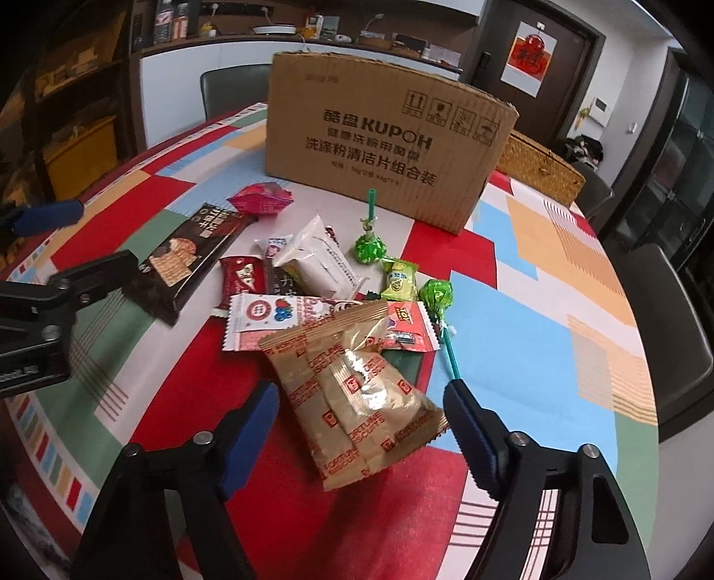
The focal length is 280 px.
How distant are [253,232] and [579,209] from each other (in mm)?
823

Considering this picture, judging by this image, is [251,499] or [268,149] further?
[268,149]

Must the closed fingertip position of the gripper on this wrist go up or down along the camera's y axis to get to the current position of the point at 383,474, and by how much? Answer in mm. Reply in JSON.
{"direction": "down", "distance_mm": 54}

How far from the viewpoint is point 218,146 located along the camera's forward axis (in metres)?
0.33

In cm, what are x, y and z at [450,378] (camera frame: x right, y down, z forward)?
(5.9, 4.7, 17.3)

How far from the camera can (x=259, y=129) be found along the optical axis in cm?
39.1

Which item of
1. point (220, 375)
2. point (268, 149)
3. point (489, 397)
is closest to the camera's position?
point (220, 375)

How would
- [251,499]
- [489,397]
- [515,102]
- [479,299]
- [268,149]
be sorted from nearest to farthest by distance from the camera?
[251,499] → [489,397] → [479,299] → [268,149] → [515,102]

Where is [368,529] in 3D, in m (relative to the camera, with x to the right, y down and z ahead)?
(0.004, 0.115, 0.108)

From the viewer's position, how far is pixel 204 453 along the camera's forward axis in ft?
0.20

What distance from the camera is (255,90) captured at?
2.276 ft

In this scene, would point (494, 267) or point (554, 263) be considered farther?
point (554, 263)

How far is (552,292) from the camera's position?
0.26 m

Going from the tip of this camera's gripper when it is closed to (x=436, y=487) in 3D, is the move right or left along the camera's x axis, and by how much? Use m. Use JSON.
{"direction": "right", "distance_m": 0.041}

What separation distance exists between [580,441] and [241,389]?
26.0 centimetres

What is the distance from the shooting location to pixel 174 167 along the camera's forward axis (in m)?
0.28

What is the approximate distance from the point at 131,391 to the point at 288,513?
4.72 inches

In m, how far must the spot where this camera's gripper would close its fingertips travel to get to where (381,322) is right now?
0.03

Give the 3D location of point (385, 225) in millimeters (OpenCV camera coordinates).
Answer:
(23, -80, 261)

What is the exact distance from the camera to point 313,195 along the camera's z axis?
0.27 meters

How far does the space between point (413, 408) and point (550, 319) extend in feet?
0.68

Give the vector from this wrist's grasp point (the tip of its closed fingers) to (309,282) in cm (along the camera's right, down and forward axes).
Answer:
(-3.3, -5.2, 3.8)

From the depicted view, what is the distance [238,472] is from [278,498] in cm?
6.4

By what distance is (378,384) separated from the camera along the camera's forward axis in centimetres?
11.6

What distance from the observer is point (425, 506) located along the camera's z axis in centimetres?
11.9

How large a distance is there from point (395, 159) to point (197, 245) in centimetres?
18.8

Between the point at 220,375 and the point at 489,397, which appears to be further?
the point at 489,397
